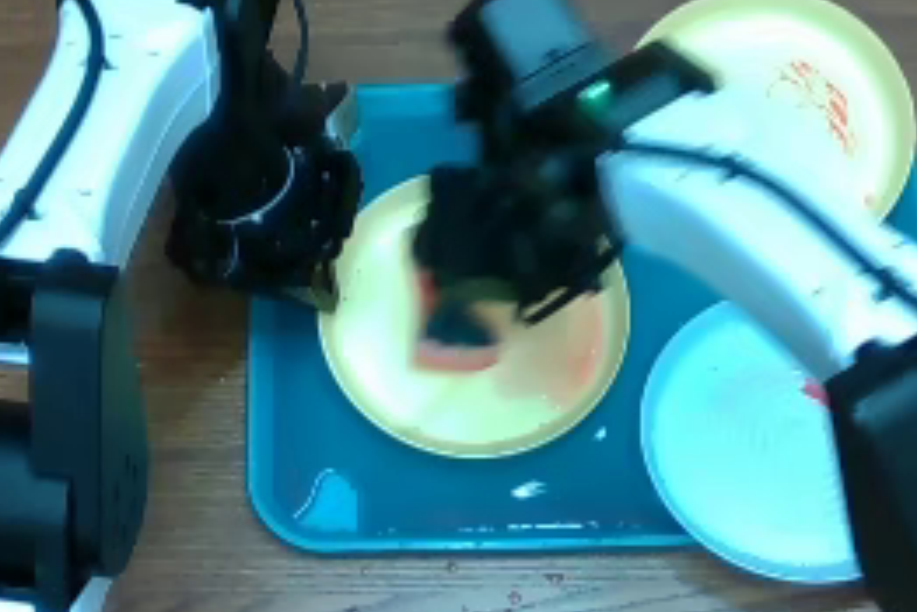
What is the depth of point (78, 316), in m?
0.547
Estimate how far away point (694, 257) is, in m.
0.651
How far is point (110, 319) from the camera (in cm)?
55.5
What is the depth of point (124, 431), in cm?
58.9
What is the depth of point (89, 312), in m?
0.547
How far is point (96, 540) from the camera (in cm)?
57.4
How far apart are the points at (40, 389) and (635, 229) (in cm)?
26.2
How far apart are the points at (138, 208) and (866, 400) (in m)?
0.297
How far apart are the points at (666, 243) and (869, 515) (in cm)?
16.2
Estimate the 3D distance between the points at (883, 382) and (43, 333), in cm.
28.4
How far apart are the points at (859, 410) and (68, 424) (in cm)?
27.0
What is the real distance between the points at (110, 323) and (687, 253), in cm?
23.9
